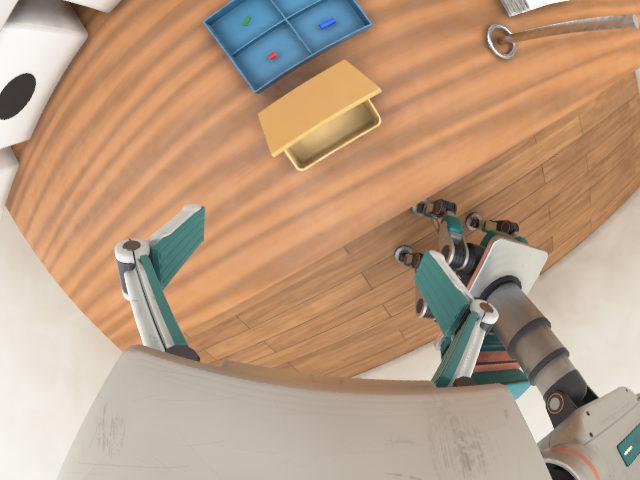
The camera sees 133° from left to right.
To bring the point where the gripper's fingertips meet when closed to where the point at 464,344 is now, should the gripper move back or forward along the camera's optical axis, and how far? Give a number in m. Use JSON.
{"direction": "back", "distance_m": 0.078}

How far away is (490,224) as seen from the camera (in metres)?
1.100

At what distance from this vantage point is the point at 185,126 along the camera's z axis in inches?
15.27

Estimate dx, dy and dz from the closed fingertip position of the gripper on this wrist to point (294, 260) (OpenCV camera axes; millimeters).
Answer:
(-44, 35, 331)

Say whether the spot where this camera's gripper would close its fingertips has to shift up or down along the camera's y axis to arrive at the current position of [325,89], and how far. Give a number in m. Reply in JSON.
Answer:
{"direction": "up", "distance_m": 0.183}

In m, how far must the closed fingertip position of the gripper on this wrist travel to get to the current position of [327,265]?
1.213

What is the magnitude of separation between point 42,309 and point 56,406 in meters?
0.626

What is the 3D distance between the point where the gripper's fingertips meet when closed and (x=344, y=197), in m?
0.292

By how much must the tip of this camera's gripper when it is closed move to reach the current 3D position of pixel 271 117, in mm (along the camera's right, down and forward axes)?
(-58, -157, 147)

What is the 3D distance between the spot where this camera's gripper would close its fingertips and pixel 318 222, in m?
0.300

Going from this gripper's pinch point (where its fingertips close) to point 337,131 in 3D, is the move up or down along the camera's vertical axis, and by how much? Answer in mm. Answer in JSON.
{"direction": "up", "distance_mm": 170}

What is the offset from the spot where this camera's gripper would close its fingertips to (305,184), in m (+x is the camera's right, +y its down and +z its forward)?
(-0.021, -0.093, 0.268)

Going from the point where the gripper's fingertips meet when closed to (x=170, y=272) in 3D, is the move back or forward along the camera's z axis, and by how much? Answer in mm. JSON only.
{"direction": "back", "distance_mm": 49}

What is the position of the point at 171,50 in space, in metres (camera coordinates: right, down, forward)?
(-0.241, -0.308, 0.326)

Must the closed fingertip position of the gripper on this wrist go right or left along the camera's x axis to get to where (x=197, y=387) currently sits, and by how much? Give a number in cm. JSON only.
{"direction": "left", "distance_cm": 2.0}

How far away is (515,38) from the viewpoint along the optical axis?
27.4cm

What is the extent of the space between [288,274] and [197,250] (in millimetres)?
182

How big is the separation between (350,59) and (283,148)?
8.01 inches

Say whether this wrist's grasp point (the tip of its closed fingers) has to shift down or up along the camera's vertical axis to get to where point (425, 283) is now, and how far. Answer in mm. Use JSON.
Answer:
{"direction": "down", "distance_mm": 25}

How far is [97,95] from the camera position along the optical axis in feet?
1.122
